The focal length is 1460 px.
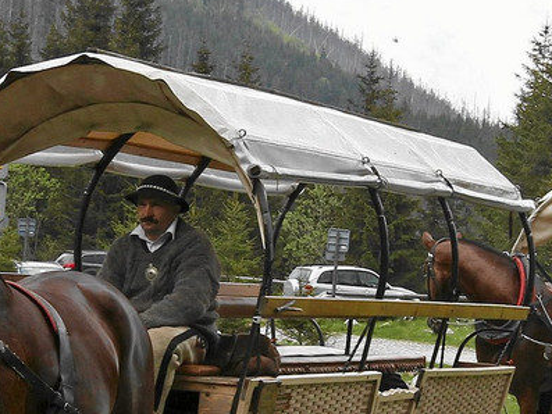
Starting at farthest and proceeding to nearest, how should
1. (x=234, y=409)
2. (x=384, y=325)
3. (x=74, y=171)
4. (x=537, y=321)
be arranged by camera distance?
(x=74, y=171)
(x=384, y=325)
(x=537, y=321)
(x=234, y=409)

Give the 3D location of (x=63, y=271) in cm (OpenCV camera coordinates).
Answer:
(-109, 33, 745)

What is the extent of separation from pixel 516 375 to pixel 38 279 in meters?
6.69

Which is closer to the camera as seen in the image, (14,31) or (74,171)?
(74,171)

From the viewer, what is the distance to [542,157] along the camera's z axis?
63156 millimetres

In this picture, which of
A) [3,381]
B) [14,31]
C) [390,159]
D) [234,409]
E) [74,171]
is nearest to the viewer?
[3,381]

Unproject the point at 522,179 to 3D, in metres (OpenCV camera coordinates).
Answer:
(10.39, -1.13, 62.20)

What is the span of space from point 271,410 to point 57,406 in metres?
1.64

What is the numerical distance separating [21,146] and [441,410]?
132 inches

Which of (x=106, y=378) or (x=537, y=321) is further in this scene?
(x=537, y=321)

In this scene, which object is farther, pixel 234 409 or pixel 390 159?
pixel 390 159

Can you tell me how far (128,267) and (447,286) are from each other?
3562 mm

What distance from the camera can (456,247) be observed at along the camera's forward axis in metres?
10.6

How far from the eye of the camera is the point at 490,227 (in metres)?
50.4

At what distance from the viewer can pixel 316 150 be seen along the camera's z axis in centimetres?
803

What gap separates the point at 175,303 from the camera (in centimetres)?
790

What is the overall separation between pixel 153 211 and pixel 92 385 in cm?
178

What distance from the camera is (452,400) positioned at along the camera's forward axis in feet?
32.6

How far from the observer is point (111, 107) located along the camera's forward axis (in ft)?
27.5

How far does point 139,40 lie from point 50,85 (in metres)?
54.0

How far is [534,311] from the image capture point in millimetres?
12486

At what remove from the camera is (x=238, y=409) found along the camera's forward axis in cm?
740

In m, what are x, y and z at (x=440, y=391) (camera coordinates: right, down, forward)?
(1.09, 1.22, 9.68)
